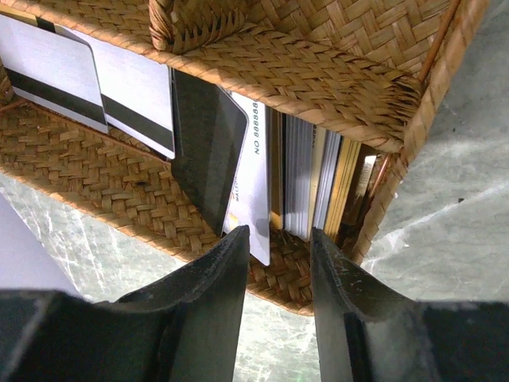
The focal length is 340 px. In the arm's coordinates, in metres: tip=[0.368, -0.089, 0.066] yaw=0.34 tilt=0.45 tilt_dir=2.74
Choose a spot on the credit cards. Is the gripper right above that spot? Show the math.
Credit cards: at (307, 183)
Where the gripper would land: (298, 202)
Gap right in the picture ≈ 0.004 m
Gap up in the picture ≈ 0.012 m
Picture right, in the arm's axes = (cos(yaw), sin(yaw)) = (cos(0.34), sin(0.34)) = (0.943, 0.333)
Picture up, in the arm's axes = (-sin(yaw), cos(yaw)) = (-0.333, 0.943)
Move = gap right × picture right + gap up × picture up = 0.004 × (0.943, 0.333) + 0.012 × (-0.333, 0.943) = (0.000, 0.013) m
New position = tip + move = (0.368, -0.089) + (0.000, 0.013) = (0.368, -0.076) m
Distance to move = √(0.000² + 0.013²) = 0.013 m
Lined up (within 0.02 m)? 0.013 < 0.02, so yes
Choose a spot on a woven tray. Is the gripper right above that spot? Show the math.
Woven tray: at (315, 72)
Where the gripper would land: (298, 202)
Gap right in the picture ≈ 0.007 m
Gap up in the picture ≈ 0.064 m
Picture right, in the arm's axes = (cos(yaw), sin(yaw)) = (cos(0.34), sin(0.34)) = (0.943, 0.333)
Picture up, in the arm's axes = (-sin(yaw), cos(yaw)) = (-0.333, 0.943)
Move = gap right × picture right + gap up × picture up = 0.007 × (0.943, 0.333) + 0.064 × (-0.333, 0.943) = (-0.015, 0.063) m
New position = tip + move = (0.368, -0.089) + (-0.015, 0.063) = (0.353, -0.026) m
Distance to move = √((-0.015)² + 0.063²) = 0.065 m
Lined up (within 0.02 m)? 0.065 ≥ 0.02, so no
